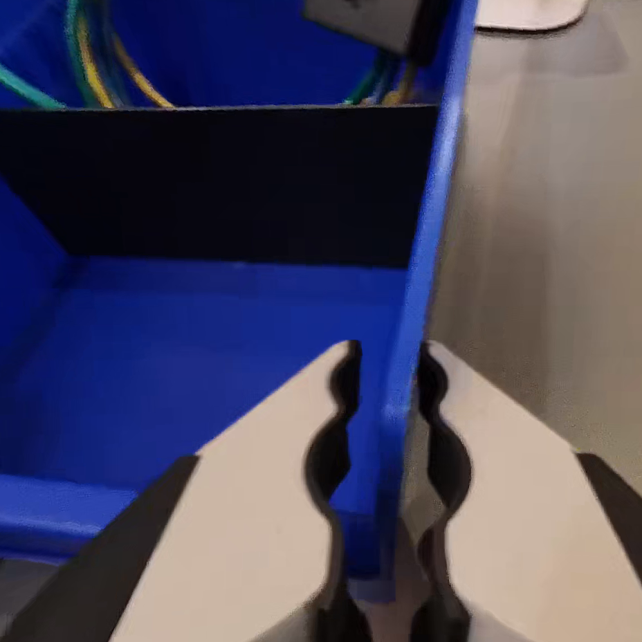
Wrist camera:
Query: Compute the depth of pixel <613, 627> in camera coordinates. Measure in m.
Result: 0.058m.
Query: For this image, determine the depth of pixel <68, 149>. Measure in m.
Result: 0.248m.
Query: how far away is pixel <627, 32> from the camera in this shot
Measure in m.
Result: 0.351m.
